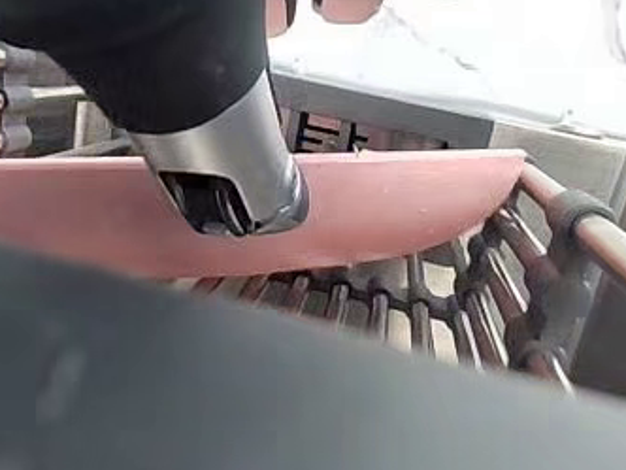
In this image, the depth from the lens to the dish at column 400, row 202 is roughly 15.5 cm.
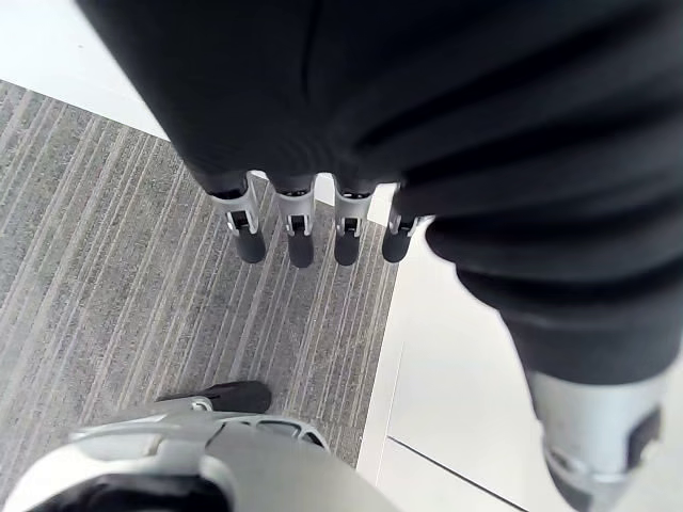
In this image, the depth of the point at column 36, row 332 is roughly 46.3 cm.
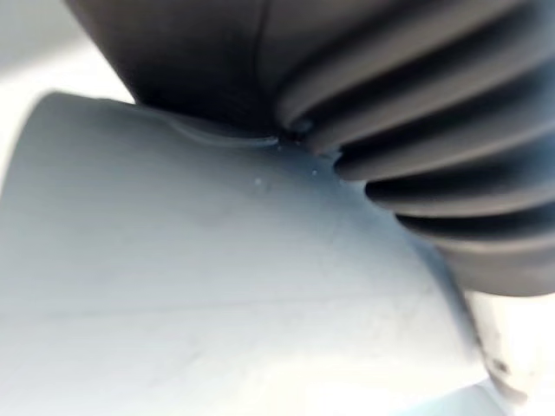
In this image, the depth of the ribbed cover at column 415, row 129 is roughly 6.5 cm.
